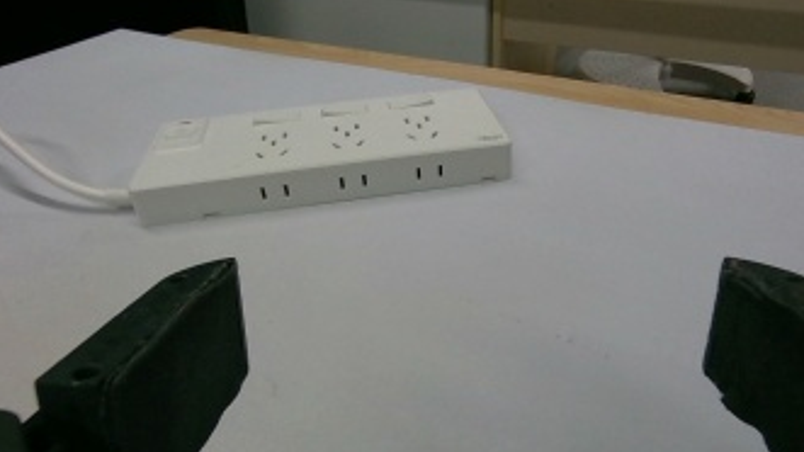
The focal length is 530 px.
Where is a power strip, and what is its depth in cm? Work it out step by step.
Pixel: (263, 161)
Opposite edges: (135, 176), (501, 129)
Size in the image = √((501 − 135)² + (176 − 129)²) = 369 px
Real size ≈ 20.9 cm
Distance from the camera = focal length × real size / size in the image = 530 × 20.9 / 369 = 30.0 cm
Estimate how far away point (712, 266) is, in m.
0.244
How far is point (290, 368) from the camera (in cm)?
20.9
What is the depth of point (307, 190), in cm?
29.7
